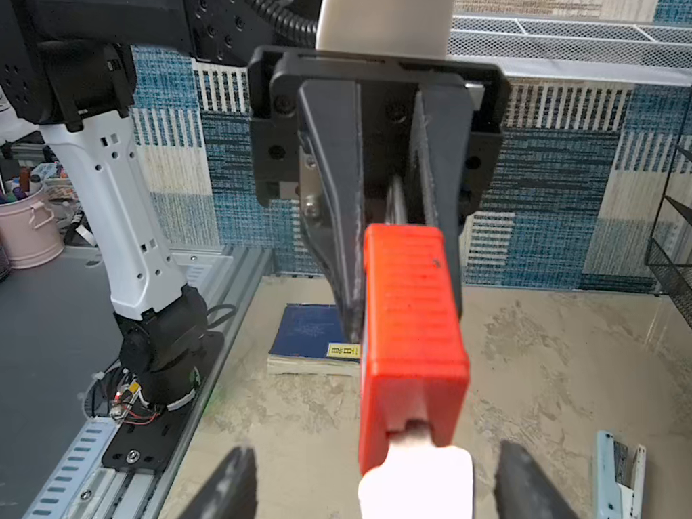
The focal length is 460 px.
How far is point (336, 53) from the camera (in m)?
0.177
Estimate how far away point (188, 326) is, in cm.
52.3
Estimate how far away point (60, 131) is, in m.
0.401
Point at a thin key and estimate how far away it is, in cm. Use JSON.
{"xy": [422, 471], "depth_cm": 9.0}
